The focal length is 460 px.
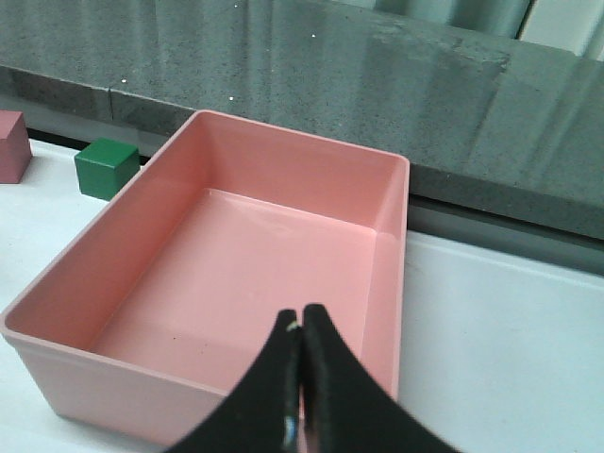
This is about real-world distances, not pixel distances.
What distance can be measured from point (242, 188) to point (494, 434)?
35.3 centimetres

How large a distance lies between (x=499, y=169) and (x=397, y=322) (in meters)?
0.282

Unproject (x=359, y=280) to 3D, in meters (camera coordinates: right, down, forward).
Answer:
(0.062, 0.067, 0.476)

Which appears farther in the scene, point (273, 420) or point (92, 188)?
point (92, 188)

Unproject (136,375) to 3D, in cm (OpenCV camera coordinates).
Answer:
(-9.1, 8.9, 26.3)

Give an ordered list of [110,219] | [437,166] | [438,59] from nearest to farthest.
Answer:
[110,219]
[437,166]
[438,59]

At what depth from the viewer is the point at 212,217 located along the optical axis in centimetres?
51.9

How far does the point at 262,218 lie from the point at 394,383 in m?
0.282

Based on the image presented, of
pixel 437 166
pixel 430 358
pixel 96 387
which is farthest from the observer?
pixel 437 166

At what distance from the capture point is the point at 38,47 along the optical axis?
0.581 meters

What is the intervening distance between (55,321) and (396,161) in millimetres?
349

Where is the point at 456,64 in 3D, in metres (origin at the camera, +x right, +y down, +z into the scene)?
(0.268, -0.257, 0.797)

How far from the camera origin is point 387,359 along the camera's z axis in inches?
12.42

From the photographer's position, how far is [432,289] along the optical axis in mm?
491

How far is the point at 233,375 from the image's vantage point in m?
0.371

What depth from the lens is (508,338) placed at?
455 millimetres

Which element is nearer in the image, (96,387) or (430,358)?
(96,387)

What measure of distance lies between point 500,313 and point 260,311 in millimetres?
248

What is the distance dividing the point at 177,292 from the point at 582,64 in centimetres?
89.5

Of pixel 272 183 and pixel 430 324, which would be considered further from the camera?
pixel 272 183

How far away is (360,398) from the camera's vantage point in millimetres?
74

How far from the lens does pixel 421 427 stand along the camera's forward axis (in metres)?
0.065

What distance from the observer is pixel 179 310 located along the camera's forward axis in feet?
1.350
